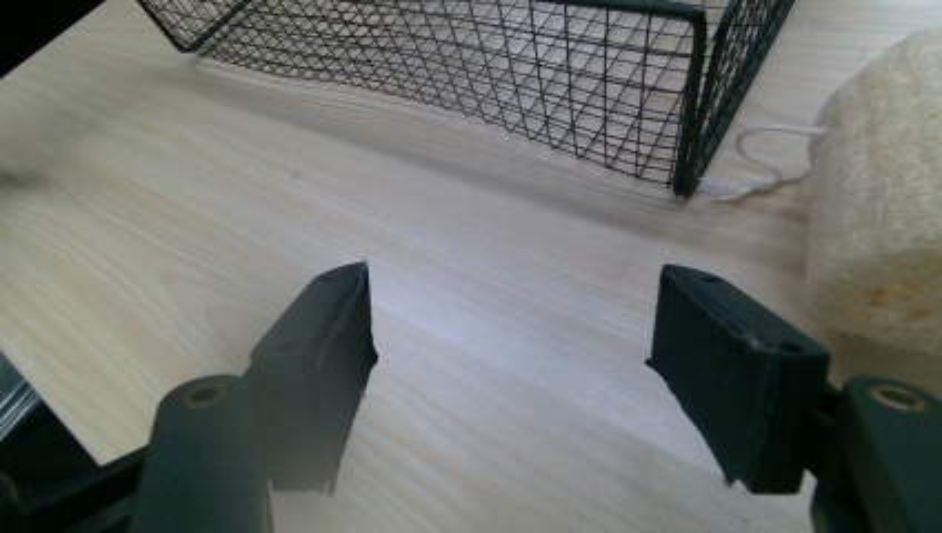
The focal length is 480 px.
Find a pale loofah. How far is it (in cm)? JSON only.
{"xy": [874, 238], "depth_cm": 11.2}
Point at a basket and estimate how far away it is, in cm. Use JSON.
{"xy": [614, 101], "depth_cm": 22.4}
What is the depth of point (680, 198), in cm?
18.9
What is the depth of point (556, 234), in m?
0.195
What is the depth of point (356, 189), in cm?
23.7
